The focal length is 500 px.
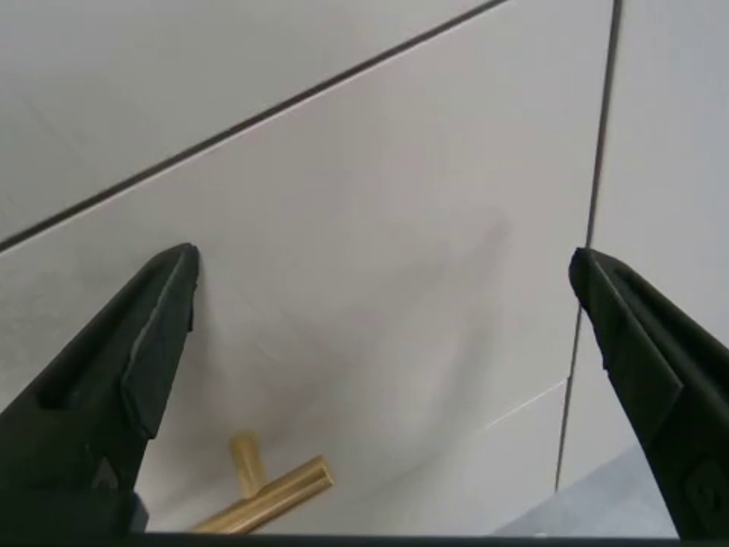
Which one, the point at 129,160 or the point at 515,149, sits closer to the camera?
the point at 129,160

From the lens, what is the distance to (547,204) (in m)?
0.183

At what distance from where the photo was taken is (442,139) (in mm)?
146

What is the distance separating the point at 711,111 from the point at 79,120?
20.9cm

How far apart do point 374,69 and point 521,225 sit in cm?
8.8

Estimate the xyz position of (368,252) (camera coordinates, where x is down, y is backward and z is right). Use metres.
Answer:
(-0.007, -0.162, 0.001)

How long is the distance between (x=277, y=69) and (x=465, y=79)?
5.3 cm

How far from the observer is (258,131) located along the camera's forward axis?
0.400 ft

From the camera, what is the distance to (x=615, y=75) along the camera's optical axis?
0.156m

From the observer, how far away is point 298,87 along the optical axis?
120mm

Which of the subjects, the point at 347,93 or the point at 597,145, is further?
the point at 597,145

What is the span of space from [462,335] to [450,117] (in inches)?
4.03

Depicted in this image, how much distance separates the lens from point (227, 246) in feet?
0.452

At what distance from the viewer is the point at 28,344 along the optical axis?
0.424 feet

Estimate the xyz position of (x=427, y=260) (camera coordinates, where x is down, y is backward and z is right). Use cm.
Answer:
(-0.4, -17.5, 2.2)

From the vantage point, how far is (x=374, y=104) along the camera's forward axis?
0.427ft

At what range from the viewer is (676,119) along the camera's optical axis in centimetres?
18.0

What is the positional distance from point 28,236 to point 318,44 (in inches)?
3.22

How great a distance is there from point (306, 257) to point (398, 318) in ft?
0.172

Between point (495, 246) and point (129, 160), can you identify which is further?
point (495, 246)

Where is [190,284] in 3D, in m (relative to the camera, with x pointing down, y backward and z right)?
(0.003, -0.132, -0.047)
